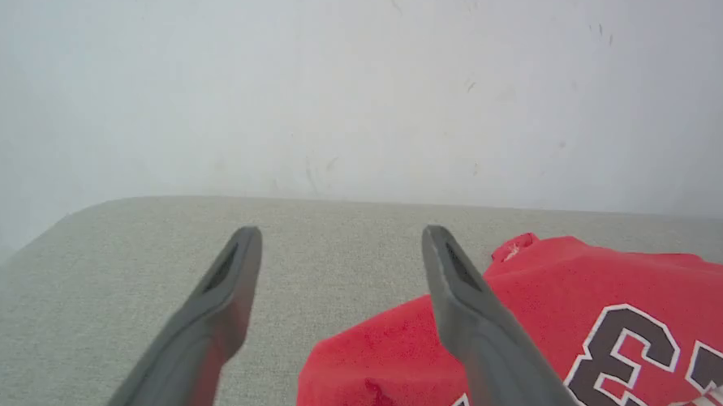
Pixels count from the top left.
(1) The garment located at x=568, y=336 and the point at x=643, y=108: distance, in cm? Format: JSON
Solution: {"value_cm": 49.9}
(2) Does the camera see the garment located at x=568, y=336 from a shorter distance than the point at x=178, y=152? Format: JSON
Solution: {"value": true}
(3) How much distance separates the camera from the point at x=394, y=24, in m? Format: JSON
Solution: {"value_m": 0.546}
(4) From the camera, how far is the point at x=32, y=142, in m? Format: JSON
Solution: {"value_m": 0.644}
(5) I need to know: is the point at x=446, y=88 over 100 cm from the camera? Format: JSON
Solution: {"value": false}
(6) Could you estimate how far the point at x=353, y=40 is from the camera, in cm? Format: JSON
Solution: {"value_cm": 55.8}
